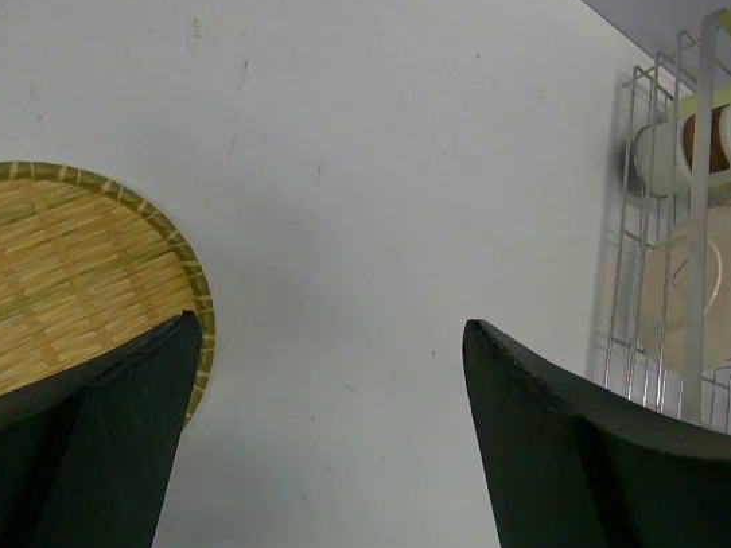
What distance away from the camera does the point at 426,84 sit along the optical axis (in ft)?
1.433

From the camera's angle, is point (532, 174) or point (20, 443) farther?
point (532, 174)

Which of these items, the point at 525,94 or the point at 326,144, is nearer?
the point at 326,144

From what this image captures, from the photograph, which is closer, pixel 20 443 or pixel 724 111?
pixel 20 443

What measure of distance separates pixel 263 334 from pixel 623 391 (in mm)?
377

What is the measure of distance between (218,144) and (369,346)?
173mm

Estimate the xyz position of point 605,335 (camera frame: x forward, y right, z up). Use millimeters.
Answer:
(518, 233, -60)

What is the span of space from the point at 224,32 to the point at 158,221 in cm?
14.6

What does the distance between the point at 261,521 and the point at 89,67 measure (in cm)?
29.4

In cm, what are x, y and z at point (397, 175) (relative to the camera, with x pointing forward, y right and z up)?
(41.1, 2.5, 7.7)

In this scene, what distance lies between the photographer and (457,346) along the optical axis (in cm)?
42.2

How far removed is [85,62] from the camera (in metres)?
0.302

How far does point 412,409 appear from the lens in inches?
15.48

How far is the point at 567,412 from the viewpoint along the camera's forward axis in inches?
3.28

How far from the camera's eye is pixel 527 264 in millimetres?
474

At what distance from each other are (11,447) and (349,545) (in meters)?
0.331

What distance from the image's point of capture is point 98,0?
0.309 meters

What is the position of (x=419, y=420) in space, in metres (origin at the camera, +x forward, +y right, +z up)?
(0.395, 0.040, -0.109)

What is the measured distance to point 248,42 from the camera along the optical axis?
1.174 feet

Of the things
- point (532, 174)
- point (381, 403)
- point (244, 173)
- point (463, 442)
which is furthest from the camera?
point (532, 174)

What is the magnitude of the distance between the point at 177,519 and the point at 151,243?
16.0 centimetres

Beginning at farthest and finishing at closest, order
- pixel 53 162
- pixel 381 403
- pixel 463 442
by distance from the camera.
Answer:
pixel 463 442
pixel 381 403
pixel 53 162

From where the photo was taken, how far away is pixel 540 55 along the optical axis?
518mm
